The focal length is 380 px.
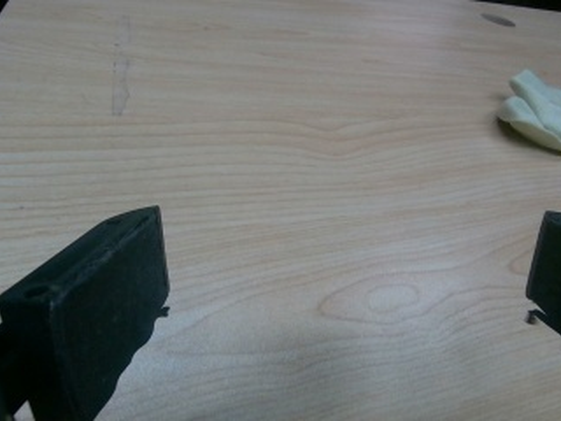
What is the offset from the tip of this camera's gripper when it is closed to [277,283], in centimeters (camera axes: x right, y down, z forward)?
(-2.0, 2.1, 3.8)

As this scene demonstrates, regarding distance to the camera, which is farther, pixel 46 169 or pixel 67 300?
pixel 46 169

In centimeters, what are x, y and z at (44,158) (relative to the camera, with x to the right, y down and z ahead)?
(-11.0, -2.4, 18.7)

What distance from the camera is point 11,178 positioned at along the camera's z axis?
175 mm

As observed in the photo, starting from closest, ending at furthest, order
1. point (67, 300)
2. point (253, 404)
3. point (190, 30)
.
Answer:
point (67, 300) → point (253, 404) → point (190, 30)

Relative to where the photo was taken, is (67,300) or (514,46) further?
(514,46)

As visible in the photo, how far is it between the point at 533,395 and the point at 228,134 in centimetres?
18.6

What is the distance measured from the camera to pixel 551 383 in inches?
5.16

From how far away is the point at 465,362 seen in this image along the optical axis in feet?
0.440

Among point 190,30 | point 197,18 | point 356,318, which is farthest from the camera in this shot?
point 197,18

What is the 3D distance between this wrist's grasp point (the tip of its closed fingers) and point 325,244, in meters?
0.056

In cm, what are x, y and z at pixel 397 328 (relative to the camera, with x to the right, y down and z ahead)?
(4.4, 4.5, 14.1)

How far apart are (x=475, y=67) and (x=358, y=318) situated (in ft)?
1.074

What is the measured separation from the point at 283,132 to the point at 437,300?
0.130 meters

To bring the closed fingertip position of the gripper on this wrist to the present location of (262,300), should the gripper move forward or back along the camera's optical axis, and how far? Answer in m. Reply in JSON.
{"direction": "forward", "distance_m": 0.032}

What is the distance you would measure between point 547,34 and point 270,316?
596mm

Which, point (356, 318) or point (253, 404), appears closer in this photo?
point (253, 404)

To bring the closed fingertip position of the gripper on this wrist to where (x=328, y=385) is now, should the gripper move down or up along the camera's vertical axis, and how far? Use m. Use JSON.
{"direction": "down", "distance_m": 0.050}

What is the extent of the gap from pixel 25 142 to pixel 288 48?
21.2 centimetres

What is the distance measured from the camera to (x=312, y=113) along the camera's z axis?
250 millimetres

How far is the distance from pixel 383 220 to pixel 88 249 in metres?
0.142

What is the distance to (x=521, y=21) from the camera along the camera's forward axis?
0.527 metres

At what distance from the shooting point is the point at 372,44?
1.188ft

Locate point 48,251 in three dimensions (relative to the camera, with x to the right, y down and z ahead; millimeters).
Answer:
(-87, 15, 150)

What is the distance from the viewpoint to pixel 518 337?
144 mm

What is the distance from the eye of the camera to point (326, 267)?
0.159m

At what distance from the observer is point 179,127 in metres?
0.218
